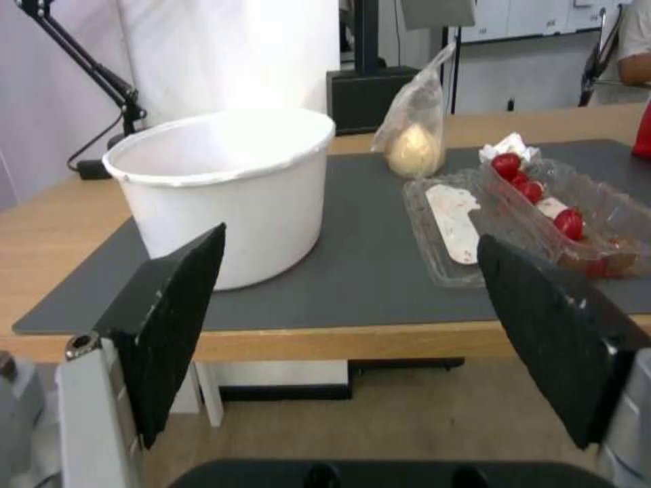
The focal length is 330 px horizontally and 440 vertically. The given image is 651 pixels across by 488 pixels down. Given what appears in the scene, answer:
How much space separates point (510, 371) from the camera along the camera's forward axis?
1246mm

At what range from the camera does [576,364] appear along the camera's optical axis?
3.11 inches

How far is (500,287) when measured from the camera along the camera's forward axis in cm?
10.9

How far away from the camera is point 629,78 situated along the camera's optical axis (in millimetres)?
1681

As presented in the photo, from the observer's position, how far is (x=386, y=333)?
0.262 meters

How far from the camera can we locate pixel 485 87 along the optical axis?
303.3 cm

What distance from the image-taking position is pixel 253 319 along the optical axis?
0.279 metres

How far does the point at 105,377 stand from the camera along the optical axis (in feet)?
0.218

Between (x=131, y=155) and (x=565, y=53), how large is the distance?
3673mm

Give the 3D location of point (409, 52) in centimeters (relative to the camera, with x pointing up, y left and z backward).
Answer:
(128.0, -75.3, -289.6)

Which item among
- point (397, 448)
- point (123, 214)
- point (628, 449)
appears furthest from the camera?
point (397, 448)

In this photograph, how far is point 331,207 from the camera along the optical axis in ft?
1.444

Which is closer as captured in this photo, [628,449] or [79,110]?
[628,449]

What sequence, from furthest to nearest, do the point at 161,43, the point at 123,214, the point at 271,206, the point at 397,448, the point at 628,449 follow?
the point at 397,448, the point at 161,43, the point at 123,214, the point at 271,206, the point at 628,449

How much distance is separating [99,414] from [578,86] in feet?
12.802

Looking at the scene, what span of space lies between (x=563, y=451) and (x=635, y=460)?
1238 mm

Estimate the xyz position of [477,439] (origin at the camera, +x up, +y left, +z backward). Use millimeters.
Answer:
(-468, -491, -1053)

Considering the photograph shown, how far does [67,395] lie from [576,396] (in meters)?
0.112

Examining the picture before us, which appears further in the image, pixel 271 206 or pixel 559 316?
pixel 271 206

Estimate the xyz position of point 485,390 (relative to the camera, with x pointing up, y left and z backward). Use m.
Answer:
(-0.393, -0.584, -1.191)

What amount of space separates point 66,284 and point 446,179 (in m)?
0.456

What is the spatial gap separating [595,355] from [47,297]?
404mm

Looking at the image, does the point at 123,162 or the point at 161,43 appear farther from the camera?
the point at 161,43
